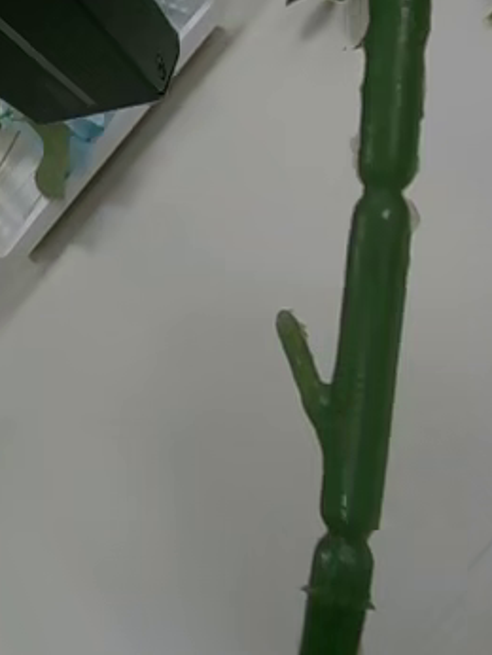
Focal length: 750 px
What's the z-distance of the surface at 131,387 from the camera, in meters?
I'd estimate 0.585 m.

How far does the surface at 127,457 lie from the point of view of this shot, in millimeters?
That's 556 mm.

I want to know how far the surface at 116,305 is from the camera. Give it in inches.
Approximately 25.2 in.

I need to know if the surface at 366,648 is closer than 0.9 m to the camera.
Yep.

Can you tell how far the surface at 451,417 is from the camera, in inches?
It's about 17.0 in away.

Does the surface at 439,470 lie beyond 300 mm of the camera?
Yep.

